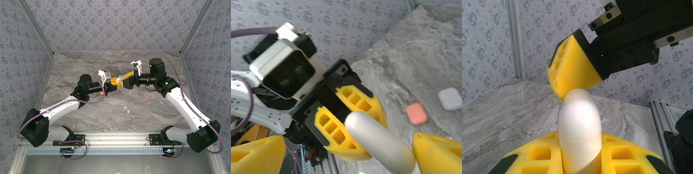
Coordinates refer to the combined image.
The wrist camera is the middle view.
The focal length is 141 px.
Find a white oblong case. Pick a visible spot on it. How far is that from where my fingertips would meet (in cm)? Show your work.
Where the fingertips would meet: pixel (348, 140), depth ≈ 9.3 cm
White oblong case: pixel (382, 147), depth ≈ 9.1 cm
Ahead = object depth − fingertip depth = 9.1 − 9.3 = -0.2 cm
Right of the fingertips ≈ 2.2 cm
Down from the fingertips ≈ 0.4 cm
Distance = √(ahead² + right² + down²) = √((-0.2)² + 2.2² + 0.4²) = 2.2 cm
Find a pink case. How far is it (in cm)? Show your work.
Location: (417, 113)
Edge pixels: (411, 104), (421, 123)
Apparent size = √((421 − 411)² + (123 − 104)²) = 21 px
Physical size ≈ 5.8 cm
Depth = focal length × physical size ÷ apparent size = 141 × 5.8 ÷ 21 = 38.9 cm
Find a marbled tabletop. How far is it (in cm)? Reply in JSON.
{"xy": [418, 54], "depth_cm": 51.7}
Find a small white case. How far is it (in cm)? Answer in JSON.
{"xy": [450, 98], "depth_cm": 34.9}
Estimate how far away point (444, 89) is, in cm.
39.0
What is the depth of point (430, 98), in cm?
39.9
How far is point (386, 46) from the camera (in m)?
0.653
